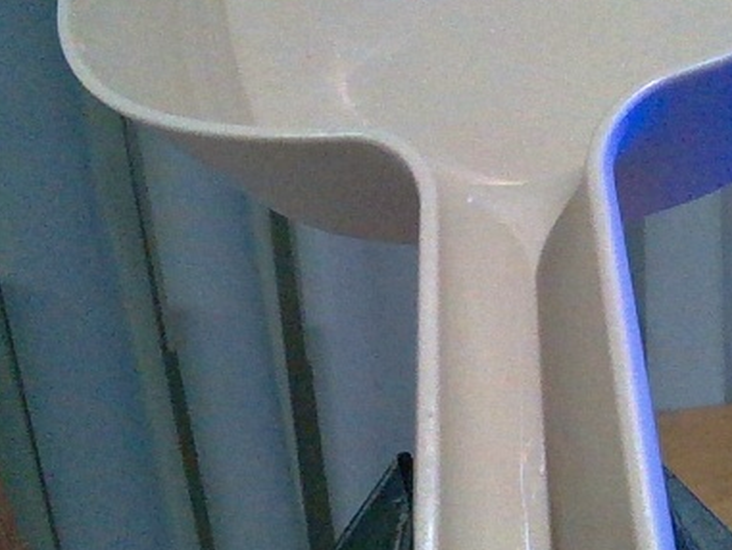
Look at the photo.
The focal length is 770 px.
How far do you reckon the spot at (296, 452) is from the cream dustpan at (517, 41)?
approx. 65.9 centimeters

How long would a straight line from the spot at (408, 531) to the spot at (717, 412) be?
approx. 82.2 centimeters

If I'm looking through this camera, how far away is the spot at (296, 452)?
approx. 80.7 centimeters

